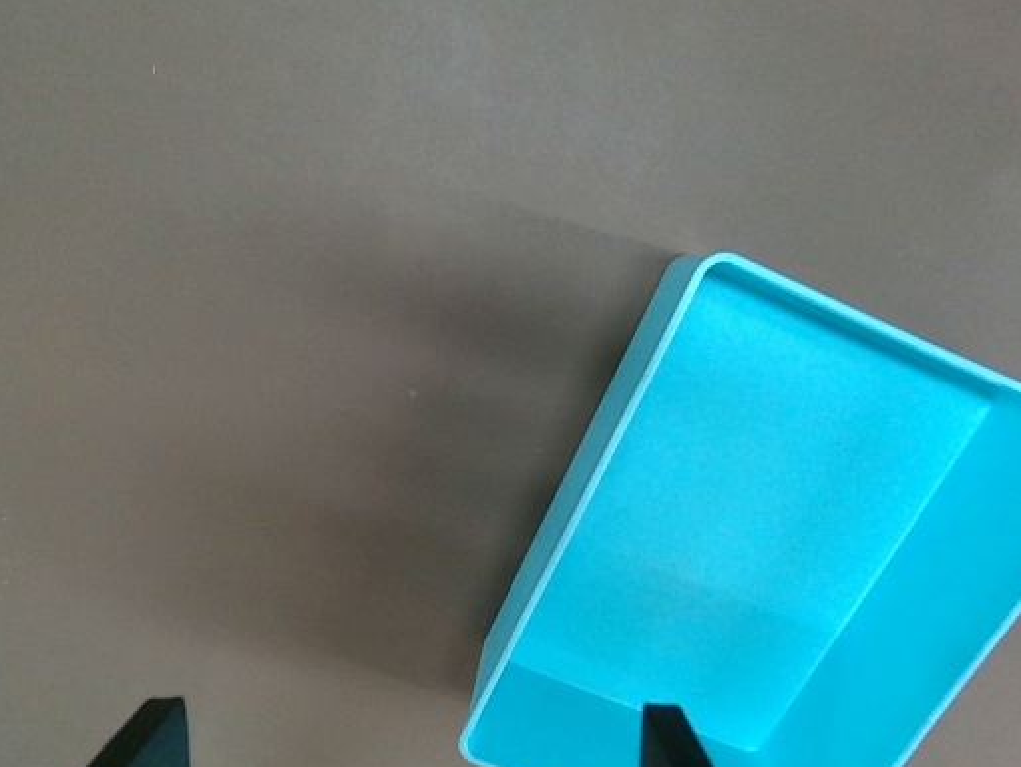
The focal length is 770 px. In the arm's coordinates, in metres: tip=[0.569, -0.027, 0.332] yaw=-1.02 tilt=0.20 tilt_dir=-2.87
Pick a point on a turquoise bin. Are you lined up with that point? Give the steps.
Turquoise bin: pixel (811, 511)
Where the gripper would land: (479, 376)
Error right in the picture: about 0.214 m
Error up in the picture: about -0.089 m
Picture right, in the arm's axes = (cos(yaw), sin(yaw)) = (cos(-1.02), sin(-1.02)) = (0.523, -0.852)
Picture up, in the arm's axes = (-sin(yaw), cos(yaw)) = (0.852, 0.523)
Move = error right * picture right + error up * picture up = 0.214 * (0.523, -0.852) + (-0.089) * (0.852, 0.523) = (0.036, -0.229) m
Target = tip + move = (0.569, -0.027) + (0.036, -0.229) = (0.605, -0.256) m
Distance to move = sqrt(0.036^2 + (-0.229)^2) = 0.232 m
Lined up (within 0.02 m)? 0.232 >= 0.02, so no
